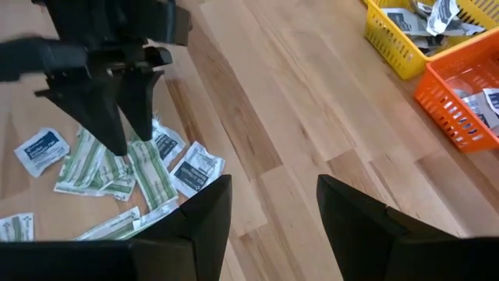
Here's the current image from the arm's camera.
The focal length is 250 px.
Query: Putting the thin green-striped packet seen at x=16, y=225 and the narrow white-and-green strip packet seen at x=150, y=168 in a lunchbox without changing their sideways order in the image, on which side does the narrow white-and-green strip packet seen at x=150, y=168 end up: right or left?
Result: right
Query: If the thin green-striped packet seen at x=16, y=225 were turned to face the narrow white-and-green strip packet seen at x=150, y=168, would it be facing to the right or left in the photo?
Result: right
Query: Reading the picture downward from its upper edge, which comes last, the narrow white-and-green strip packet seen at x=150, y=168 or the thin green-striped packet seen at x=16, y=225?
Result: the thin green-striped packet
